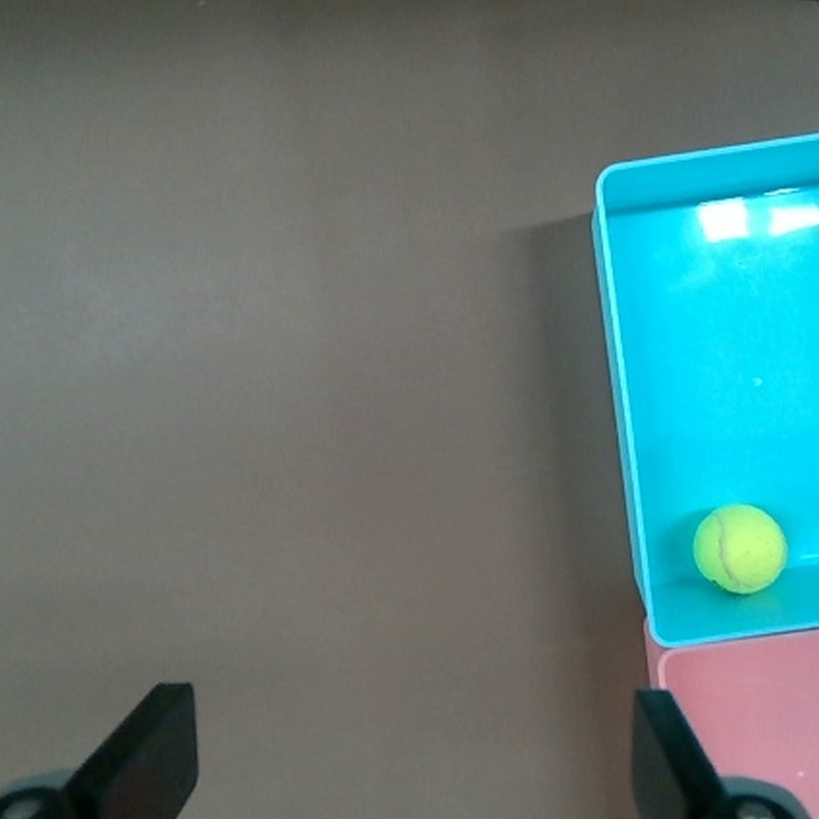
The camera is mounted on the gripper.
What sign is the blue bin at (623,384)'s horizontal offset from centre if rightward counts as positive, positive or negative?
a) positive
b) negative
a
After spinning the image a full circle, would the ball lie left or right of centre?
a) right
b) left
a
